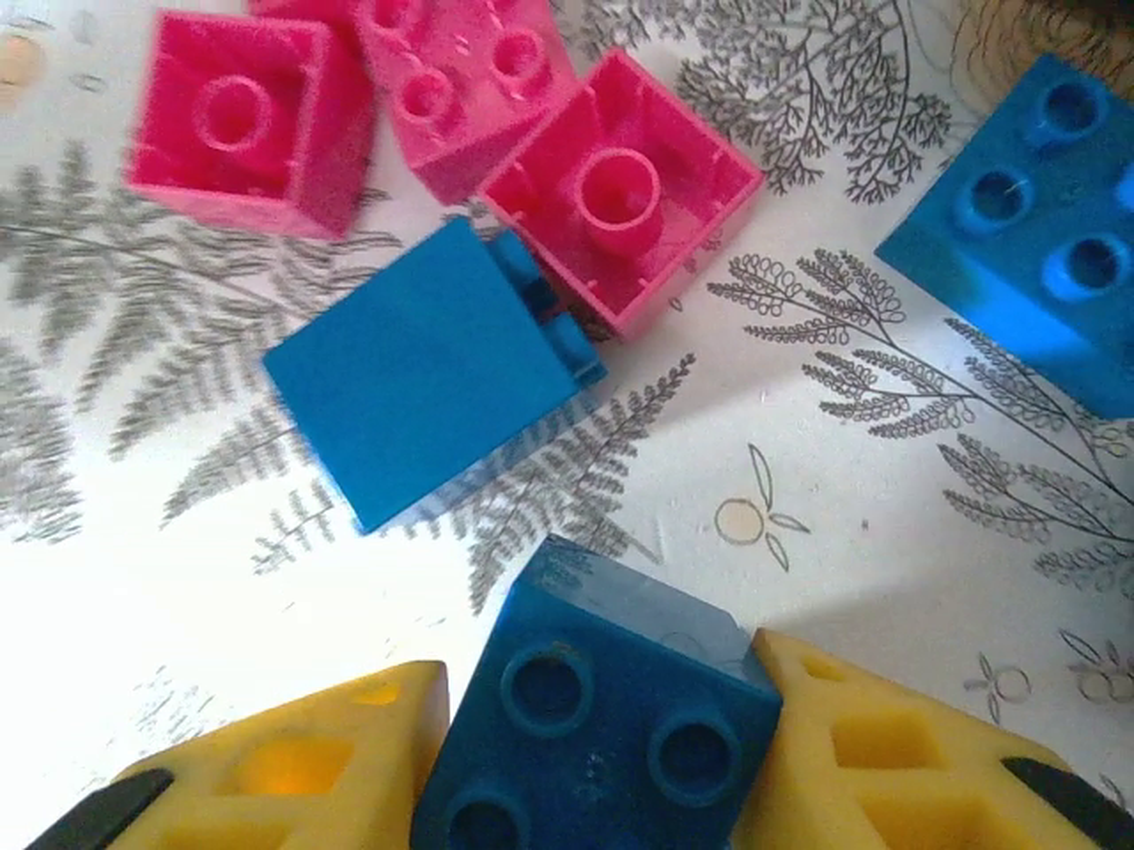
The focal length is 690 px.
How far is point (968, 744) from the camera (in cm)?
6.5
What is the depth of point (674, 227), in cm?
12.2
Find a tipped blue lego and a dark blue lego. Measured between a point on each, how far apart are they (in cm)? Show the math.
Tipped blue lego: at (426, 372), depth ≈ 9.9 cm
Dark blue lego: at (603, 709), depth ≈ 7.2 cm
Gap in the image plane ≈ 4.4 cm
Depth gap = 9.9 − 7.2 = 2.7 cm
Total distance = √(gap in the image plane² + depth gap²) = √(4.4² + 2.7²) = 5.2 cm
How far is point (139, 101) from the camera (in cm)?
14.4
